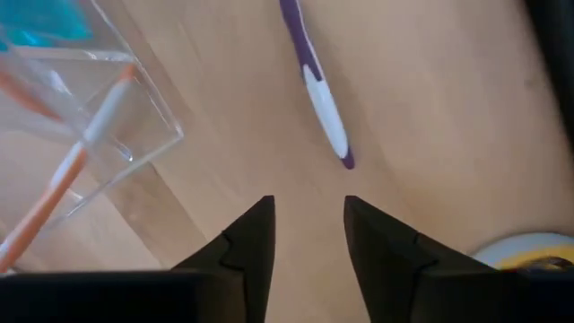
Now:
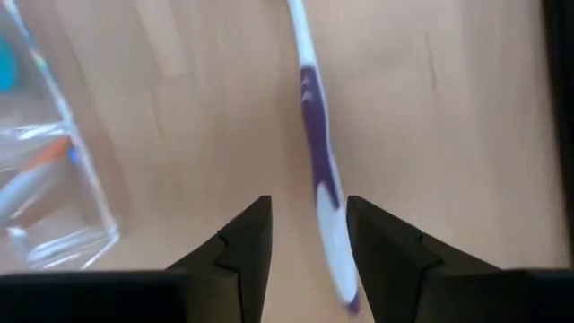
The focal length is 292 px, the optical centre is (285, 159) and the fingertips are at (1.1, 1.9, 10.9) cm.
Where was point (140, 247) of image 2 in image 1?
[199, 138]
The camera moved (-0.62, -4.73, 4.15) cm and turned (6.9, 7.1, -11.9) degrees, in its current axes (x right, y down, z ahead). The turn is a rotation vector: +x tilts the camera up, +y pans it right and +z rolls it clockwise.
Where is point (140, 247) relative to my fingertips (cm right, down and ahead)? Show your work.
Same point in image 1: (199, 138)
Lens distortion: small
Without the rotation = (199, 138) rotated by (-6.9, -7.1, 11.9) degrees = (162, 151)
Disparity in y = 151 - 247 = -96 px
Pixels from centre = 151 - 159 = -8 px
Depth = (focal length * move down - pixels from centre * move ahead) / disparity = (292 * (-4.73) - (-8) * 4.15) / (-96) = (-1381.16 - (-33.2)) / (-96) = -1347.96 / (-96) = 14.0 cm
Right of the camera = (x - centre x) * depth / focal length = (140 - 285) * 14.0 / 292 = -7.0 cm
Down from the camera = (y - centre y) * depth / focal length = (247 - 159) * 14.0 / 292 = 4.2 cm
Offset = (right, down, depth) - fingertips = (-7.0, 4.2, 14.0) - (1.1, 1.9, 10.9) = (-8.1, 2.3, 3.1) cm
If I closed now, would that point be between the fingertips? no
